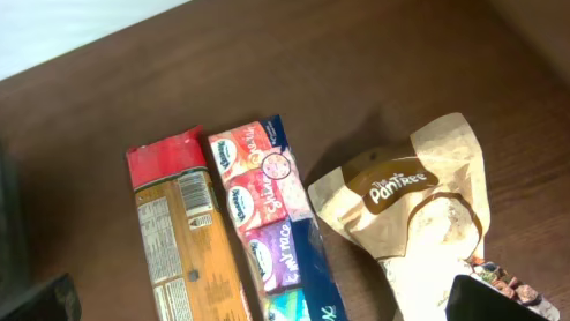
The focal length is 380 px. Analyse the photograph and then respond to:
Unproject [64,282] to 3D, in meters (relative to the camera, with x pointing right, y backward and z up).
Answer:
(-0.053, -0.087, -0.029)

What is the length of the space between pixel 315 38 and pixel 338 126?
0.424 feet

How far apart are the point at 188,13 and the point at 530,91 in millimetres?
433

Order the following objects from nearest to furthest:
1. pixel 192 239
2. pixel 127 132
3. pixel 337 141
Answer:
1. pixel 192 239
2. pixel 337 141
3. pixel 127 132

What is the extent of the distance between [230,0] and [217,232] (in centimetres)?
33.4

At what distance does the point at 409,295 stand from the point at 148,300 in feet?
0.807

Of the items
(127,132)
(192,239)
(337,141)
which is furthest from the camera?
(127,132)

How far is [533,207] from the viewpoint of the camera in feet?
1.195

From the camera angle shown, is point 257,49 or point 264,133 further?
point 257,49

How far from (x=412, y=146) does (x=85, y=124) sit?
0.389 metres

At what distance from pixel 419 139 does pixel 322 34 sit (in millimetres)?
218

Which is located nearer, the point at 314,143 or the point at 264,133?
the point at 264,133

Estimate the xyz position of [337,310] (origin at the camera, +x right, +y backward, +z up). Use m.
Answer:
(0.040, -0.293, -0.115)

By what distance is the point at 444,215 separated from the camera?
0.320m

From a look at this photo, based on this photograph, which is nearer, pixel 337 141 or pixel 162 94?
pixel 337 141

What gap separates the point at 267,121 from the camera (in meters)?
0.366

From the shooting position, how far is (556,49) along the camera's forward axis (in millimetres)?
416

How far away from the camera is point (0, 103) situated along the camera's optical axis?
493mm

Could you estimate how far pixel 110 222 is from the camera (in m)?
0.406

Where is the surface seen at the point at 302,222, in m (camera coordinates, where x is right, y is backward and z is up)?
(0.015, -0.320, -0.052)

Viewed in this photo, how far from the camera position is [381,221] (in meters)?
0.341

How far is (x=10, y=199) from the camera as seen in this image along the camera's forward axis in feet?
1.334

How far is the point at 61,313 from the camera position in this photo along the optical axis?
3.35 inches
